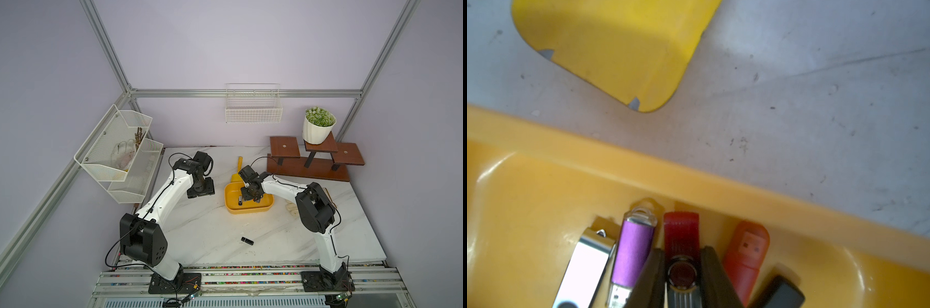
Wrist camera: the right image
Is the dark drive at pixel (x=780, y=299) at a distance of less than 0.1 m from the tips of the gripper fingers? yep
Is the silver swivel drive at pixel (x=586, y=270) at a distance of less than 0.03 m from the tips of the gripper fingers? nope
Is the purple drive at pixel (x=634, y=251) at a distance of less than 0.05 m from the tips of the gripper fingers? yep
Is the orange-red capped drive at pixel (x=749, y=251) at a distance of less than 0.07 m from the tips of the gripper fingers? yep
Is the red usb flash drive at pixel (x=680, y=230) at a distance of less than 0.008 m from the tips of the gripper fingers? nope
